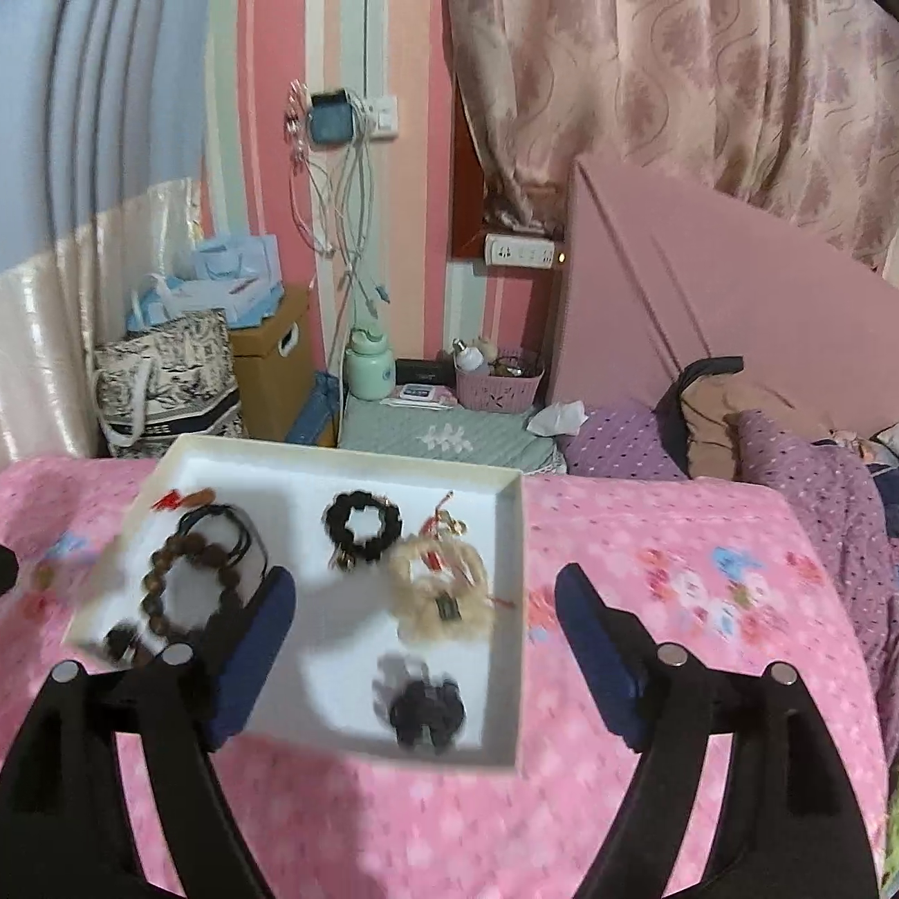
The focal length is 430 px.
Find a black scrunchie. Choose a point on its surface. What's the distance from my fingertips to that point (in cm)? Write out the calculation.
Where the fingertips would meet: pixel (426, 571), depth: about 12.9 cm
Black scrunchie: pixel (350, 550), depth: about 31.9 cm
Ahead = object depth - fingertip depth = 31.9 - 12.9 = 19.0 cm
Right of the fingertips: about -5.7 cm
Down from the fingertips: about 3.8 cm
Total distance = sqrt(ahead^2 + right^2 + down^2) = sqrt(19.0^2 + (-5.7)^2 + 3.8^2) = 20.2 cm
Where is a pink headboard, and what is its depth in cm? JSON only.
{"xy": [680, 272], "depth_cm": 70.8}
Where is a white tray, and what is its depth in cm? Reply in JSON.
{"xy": [342, 660], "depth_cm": 26.4}
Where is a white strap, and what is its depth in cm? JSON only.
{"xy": [115, 438], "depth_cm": 56.0}
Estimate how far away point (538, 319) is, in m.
0.94
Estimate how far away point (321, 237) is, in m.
0.82
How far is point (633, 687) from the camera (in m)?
0.07
